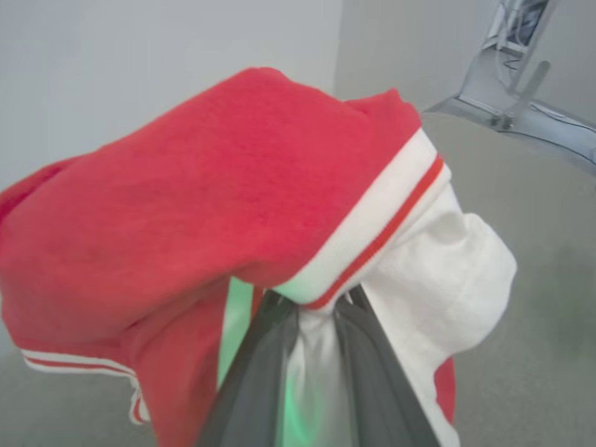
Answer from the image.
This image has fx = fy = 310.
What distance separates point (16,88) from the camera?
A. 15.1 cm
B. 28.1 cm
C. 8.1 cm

B

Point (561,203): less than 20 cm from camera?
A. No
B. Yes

A

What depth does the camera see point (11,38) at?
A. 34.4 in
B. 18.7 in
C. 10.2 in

C

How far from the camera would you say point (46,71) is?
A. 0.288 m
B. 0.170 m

A

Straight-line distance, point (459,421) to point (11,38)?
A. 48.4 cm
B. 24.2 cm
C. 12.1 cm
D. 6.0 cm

A

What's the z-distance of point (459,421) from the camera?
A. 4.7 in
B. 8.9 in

B

